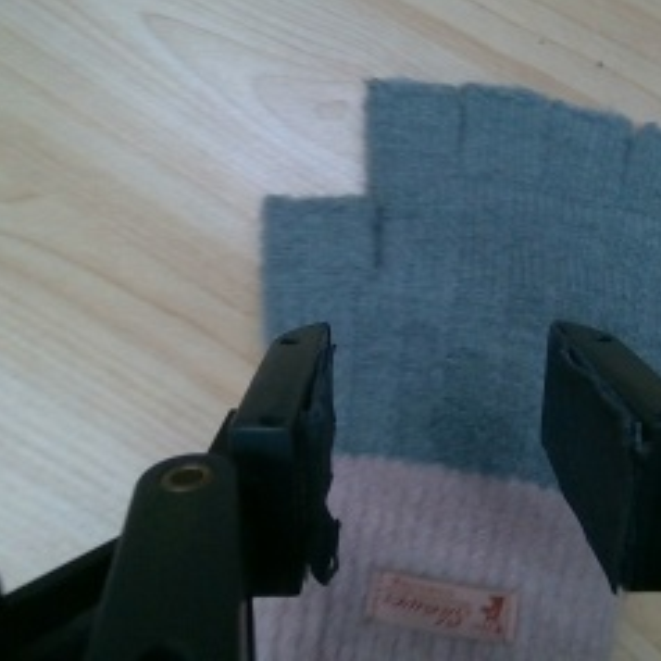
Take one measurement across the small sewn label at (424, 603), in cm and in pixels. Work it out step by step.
True size ≈ 3.1 cm
Endpoints: (371, 595), (514, 619)
Size in the image = √((514 − 371)² + (619 − 595)²) = 145 px
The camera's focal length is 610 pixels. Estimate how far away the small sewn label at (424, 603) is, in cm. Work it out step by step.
Depth = focal length × true size ÷ size in the image = 610 × 3.1 ÷ 145 = 13.0 cm
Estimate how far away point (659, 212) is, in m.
0.16
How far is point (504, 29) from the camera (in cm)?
17.3
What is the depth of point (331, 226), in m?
0.16
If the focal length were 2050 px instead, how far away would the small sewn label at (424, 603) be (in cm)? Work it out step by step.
Depth = focal length × true size ÷ size in the image = 2050 × 3.1 ÷ 145 = 43.8 cm
